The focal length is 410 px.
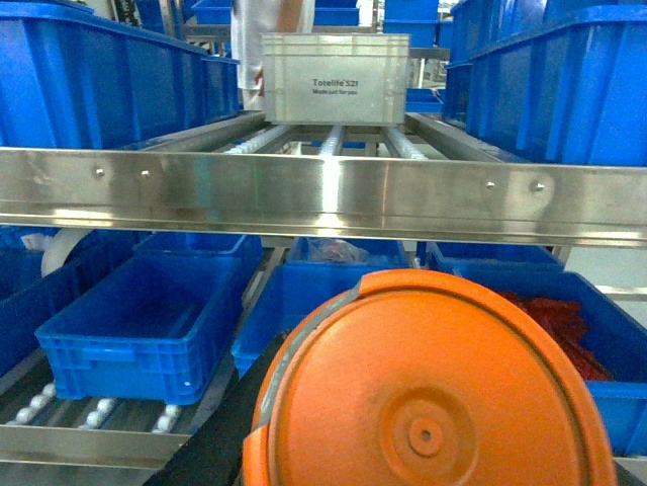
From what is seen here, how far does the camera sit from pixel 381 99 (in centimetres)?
107.2

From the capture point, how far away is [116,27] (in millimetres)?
527

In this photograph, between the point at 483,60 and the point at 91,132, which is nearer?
the point at 91,132

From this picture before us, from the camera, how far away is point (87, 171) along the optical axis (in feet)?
1.610

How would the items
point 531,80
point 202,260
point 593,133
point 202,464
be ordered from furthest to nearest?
1. point 202,260
2. point 531,80
3. point 593,133
4. point 202,464

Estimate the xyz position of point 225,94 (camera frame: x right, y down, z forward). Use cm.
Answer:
(-31.1, -47.5, 121.4)

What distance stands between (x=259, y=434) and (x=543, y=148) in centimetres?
55.7

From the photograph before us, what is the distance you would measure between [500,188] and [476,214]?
0.040 m

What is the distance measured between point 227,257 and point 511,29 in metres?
0.885

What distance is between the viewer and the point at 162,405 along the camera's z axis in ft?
2.874

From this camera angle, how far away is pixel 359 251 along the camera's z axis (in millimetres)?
1457

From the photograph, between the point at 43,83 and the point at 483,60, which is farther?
the point at 483,60

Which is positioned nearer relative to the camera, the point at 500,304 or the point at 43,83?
the point at 500,304

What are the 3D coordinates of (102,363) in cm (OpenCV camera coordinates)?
(-45.8, 22.4, 81.7)

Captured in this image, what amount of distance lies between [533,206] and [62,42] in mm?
570

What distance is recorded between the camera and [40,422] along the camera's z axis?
837 millimetres

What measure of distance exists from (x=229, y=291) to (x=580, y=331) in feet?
2.976

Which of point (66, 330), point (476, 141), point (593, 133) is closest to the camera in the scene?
point (593, 133)

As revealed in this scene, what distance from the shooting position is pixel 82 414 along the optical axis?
33.19 inches

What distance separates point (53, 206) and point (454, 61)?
1116mm

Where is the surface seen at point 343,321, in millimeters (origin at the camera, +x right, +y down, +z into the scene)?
(2, 12, 71)

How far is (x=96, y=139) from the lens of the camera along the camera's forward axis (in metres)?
0.515

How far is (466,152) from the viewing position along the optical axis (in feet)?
2.007
